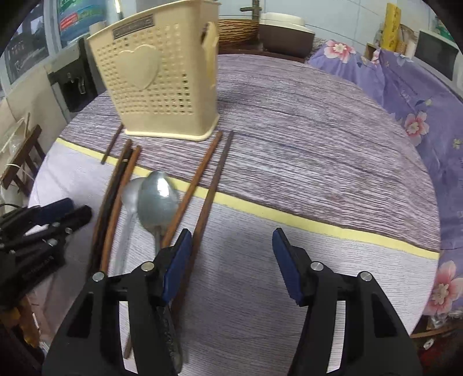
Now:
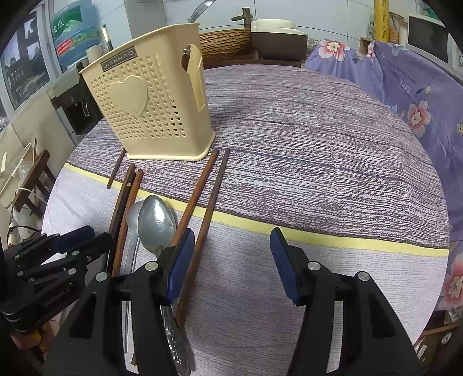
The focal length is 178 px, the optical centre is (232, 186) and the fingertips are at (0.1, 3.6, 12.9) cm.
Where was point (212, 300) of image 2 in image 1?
[213, 287]
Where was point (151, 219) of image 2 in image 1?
[150, 197]
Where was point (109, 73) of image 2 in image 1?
[120, 41]
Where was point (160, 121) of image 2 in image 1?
[167, 95]
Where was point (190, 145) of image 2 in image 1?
[194, 125]
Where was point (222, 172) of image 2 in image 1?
[225, 154]
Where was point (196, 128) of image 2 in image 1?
[204, 107]
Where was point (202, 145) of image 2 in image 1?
[206, 126]
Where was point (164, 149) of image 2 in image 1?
[166, 126]
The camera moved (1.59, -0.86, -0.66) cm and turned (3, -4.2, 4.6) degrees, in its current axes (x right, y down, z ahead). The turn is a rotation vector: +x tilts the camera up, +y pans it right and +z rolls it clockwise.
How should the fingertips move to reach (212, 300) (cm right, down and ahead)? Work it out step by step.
Same point in image 1: (213, 287)
Lens distortion: too large to triangulate
Estimated depth ≈ 11.3 cm
Right of the camera ≈ -1.5 cm
Down from the camera ≈ 8.5 cm
Offset = (right, down, depth) - fingertips = (-1.5, 8.5, 11.3) - (0.1, 3.6, 12.9) = (-1.6, 4.9, -1.6) cm
If I closed now, would that point be between the fingertips? no
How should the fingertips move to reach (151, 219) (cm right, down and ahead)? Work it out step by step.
Same point in image 1: (150, 197)
Lens distortion: too large to triangulate
Estimated depth ≈ 14.9 cm
Right of the camera ≈ -7.4 cm
Down from the camera ≈ 3.0 cm
Offset = (right, down, depth) - fingertips = (-7.4, 3.0, 14.9) - (0.1, 3.6, 12.9) = (-7.5, -0.6, 2.0) cm
If I closed now, would that point be between the fingertips? no
